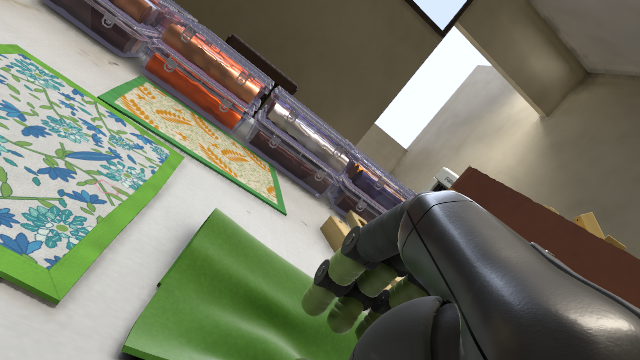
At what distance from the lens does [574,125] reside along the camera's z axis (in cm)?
339.8

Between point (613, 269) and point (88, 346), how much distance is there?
1.559 feet

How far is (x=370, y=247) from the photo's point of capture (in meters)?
0.16

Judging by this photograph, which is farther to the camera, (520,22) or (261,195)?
(520,22)

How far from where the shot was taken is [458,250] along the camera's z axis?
0.10 m

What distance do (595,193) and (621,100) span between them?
93.7 centimetres

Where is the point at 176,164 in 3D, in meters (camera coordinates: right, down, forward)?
(-0.131, -0.014, 0.342)

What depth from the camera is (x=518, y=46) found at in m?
3.45

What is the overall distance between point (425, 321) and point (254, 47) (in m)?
3.29

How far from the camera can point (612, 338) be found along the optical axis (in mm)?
65

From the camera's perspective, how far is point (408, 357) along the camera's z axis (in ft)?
0.30

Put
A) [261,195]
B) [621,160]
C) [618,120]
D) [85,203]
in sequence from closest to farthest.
[85,203], [261,195], [621,160], [618,120]

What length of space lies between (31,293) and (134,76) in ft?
1.36

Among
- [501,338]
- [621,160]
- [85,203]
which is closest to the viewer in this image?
[501,338]

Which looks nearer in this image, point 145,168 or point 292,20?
point 145,168

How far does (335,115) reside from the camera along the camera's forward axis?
340.7 centimetres

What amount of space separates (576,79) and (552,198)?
1359 mm

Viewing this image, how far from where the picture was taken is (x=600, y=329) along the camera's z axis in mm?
66

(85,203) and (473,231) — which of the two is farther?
(85,203)

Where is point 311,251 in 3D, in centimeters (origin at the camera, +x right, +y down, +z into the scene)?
(-0.9, 7.7, 40.2)

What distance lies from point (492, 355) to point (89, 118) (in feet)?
1.09

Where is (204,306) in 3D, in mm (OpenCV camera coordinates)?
(-63, 69, 203)

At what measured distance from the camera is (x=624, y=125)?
2991mm
